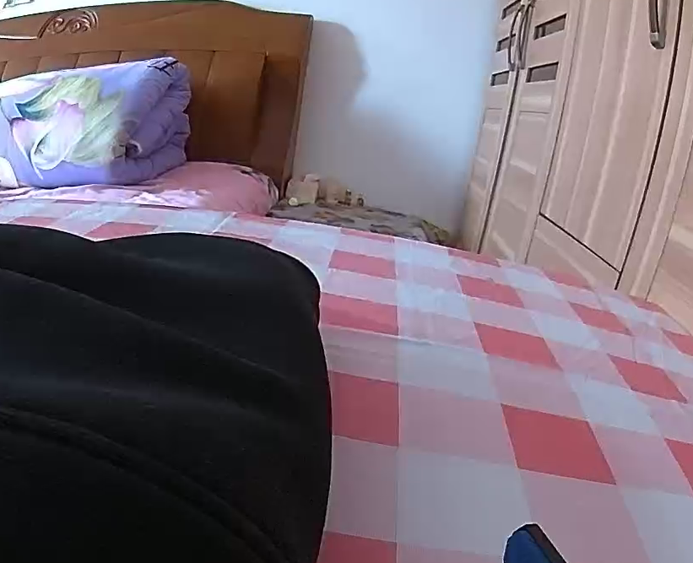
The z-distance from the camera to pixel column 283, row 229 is 51.4 centimetres.
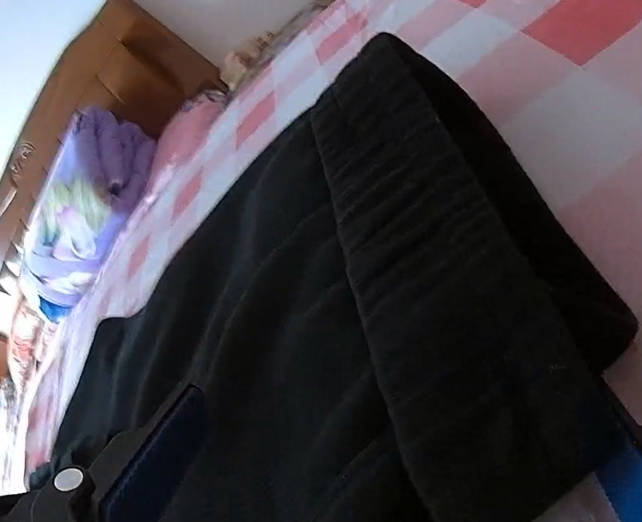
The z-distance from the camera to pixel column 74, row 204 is 121.8 centimetres.
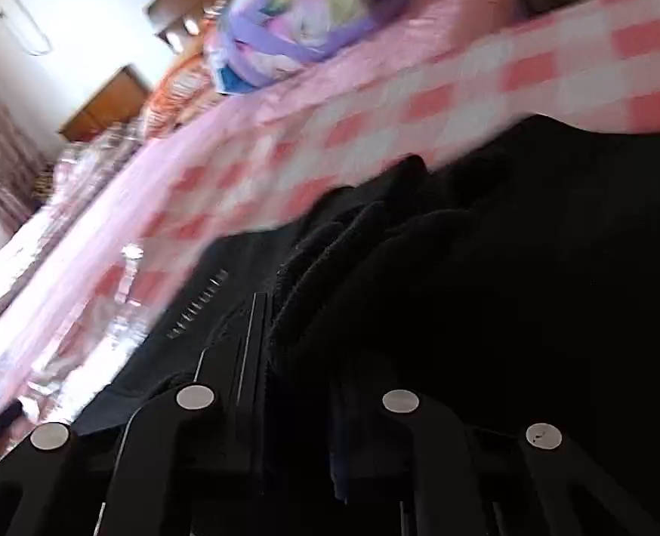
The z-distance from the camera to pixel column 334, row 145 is 51.1 centimetres.
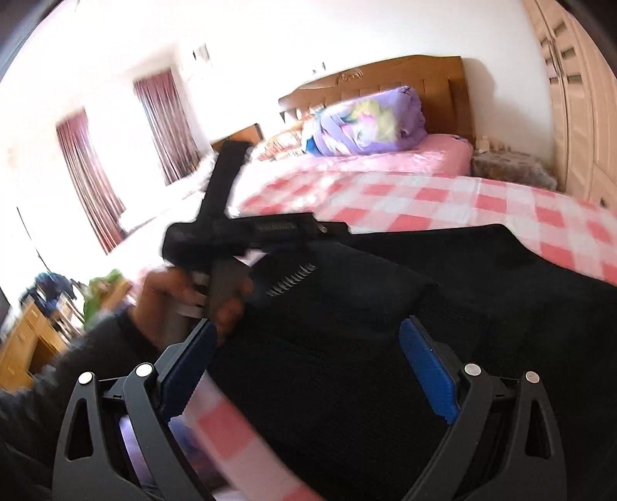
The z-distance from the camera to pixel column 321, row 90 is 167.1 centimetres.
